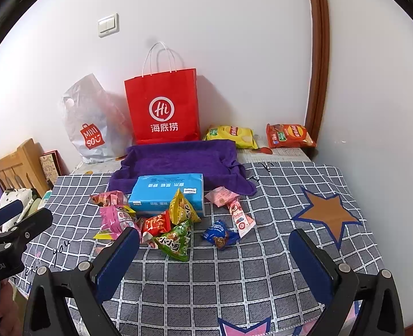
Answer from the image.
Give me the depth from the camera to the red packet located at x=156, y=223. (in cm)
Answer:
29.3 cm
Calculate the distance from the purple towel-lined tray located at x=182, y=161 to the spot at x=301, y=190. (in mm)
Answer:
357 mm
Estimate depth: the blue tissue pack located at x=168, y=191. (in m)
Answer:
0.349 m
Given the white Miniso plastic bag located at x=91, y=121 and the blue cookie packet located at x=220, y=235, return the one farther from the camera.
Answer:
the white Miniso plastic bag
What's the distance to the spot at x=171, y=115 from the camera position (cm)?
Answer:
54.6 cm
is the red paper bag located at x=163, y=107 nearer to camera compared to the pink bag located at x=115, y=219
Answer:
nope
